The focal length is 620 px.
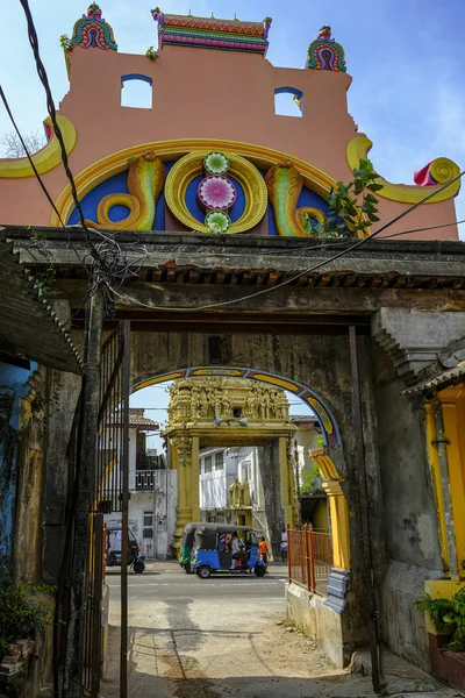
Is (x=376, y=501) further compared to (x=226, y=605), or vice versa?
(x=226, y=605)

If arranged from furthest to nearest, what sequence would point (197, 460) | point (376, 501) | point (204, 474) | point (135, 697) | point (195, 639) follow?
point (204, 474) > point (197, 460) > point (195, 639) > point (376, 501) > point (135, 697)

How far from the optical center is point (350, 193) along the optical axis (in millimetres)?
11391

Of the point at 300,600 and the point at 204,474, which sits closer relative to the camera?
the point at 300,600

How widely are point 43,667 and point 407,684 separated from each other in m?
3.97

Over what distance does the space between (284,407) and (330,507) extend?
1632cm

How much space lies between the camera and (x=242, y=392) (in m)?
26.5

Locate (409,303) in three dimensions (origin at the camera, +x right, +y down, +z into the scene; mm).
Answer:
(2422, -627, 8500)

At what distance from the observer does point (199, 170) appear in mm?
11219

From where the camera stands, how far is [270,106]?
39.4 feet

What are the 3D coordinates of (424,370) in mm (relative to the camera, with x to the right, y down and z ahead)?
(2456, 275, 7941)

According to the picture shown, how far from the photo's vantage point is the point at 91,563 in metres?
7.61

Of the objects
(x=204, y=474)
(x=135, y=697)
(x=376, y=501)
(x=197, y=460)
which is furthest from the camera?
(x=204, y=474)

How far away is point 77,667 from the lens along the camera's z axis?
5012mm

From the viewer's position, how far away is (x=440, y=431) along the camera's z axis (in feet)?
25.2

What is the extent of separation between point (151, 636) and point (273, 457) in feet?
53.5

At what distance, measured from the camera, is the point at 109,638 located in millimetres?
10891

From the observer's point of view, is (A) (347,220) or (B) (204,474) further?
(B) (204,474)

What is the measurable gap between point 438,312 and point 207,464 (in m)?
34.7

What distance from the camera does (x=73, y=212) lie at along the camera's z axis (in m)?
10.7

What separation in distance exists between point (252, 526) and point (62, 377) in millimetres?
24577

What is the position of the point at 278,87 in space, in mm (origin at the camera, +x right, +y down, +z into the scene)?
(906, -5149, 12273)

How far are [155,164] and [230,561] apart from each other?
15.3 m
